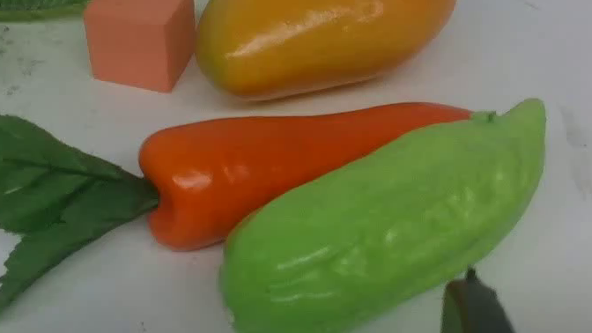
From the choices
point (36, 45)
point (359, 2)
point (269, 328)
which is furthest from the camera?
point (36, 45)

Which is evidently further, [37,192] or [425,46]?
[425,46]

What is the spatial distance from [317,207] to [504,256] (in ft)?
0.279

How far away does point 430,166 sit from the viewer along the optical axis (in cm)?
24.6

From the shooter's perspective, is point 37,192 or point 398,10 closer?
point 37,192

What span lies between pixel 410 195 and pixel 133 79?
5.81 inches

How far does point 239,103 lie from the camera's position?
332 millimetres

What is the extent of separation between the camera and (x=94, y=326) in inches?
9.95

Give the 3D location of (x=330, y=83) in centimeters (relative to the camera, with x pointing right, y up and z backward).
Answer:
(1.4, 3.4, -32.2)

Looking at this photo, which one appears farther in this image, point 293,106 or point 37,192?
point 293,106

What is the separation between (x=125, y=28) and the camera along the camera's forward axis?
31.4 cm

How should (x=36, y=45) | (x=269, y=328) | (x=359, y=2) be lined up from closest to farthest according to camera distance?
1. (x=269, y=328)
2. (x=359, y=2)
3. (x=36, y=45)

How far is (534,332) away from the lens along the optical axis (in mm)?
262

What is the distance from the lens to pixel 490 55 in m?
0.363

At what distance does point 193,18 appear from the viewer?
337 millimetres

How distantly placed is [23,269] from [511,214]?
155mm

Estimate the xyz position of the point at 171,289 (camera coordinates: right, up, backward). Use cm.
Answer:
(-4.1, -4.1, -26.5)

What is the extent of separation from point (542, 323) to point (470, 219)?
0.160 feet

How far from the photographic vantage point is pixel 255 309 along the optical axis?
226 millimetres

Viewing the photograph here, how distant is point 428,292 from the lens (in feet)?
0.882

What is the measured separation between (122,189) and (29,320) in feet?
0.171

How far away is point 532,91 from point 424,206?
134 millimetres

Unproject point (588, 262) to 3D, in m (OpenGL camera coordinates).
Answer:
(0.100, -0.033, -0.283)
